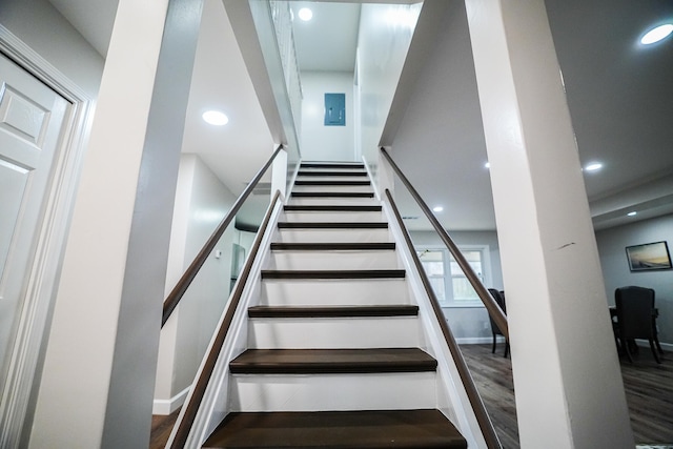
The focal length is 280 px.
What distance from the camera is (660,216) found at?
5.30 m

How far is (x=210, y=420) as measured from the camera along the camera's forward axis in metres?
1.05

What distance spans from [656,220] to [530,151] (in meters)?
7.47

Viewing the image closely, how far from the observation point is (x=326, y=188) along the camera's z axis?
3459 mm

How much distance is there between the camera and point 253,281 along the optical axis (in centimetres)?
166

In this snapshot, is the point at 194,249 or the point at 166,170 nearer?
the point at 166,170

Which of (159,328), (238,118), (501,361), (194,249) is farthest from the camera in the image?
(501,361)

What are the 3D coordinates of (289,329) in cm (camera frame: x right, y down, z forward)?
(-26, 58, 151)

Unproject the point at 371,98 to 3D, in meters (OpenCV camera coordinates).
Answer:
(0.41, -1.47, 3.21)

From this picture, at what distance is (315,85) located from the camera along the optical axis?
5699 millimetres

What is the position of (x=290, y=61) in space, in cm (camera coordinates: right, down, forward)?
(-53, -189, 320)

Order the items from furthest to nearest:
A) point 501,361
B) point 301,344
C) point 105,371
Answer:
point 501,361 → point 301,344 → point 105,371

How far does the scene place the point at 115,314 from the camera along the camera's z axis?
2.07ft

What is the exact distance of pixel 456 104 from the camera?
2.17m

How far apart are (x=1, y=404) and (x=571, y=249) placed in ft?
7.45

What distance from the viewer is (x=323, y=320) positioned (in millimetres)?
1528

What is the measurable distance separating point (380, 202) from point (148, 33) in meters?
2.32

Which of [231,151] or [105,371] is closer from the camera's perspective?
[105,371]

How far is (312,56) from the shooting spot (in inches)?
213

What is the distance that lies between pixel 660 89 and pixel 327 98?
4.76 metres

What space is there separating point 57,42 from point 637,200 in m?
6.50

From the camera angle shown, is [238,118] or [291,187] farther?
[291,187]

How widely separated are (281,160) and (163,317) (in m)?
2.27
